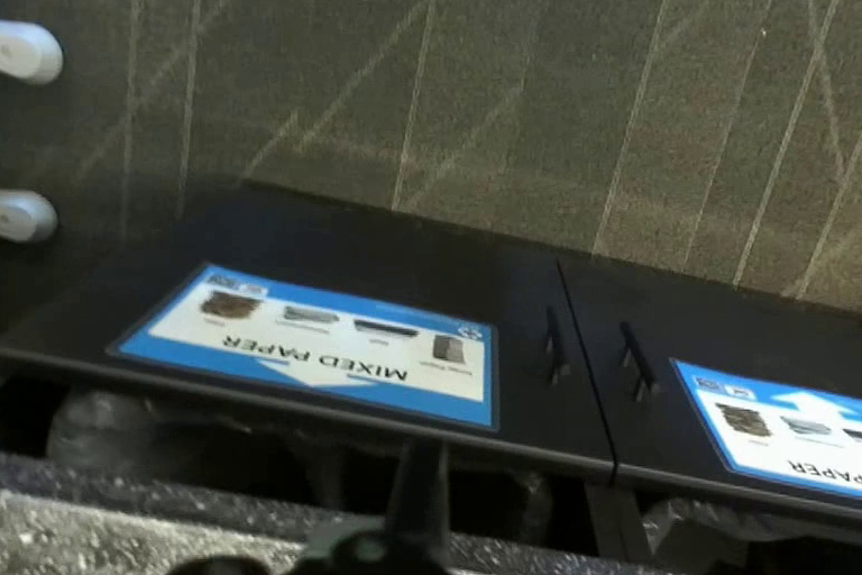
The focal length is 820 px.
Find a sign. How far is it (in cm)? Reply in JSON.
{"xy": [254, 329], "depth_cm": 69.2}
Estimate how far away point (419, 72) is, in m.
1.159
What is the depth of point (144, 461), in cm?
63.4
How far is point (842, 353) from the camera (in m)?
1.051
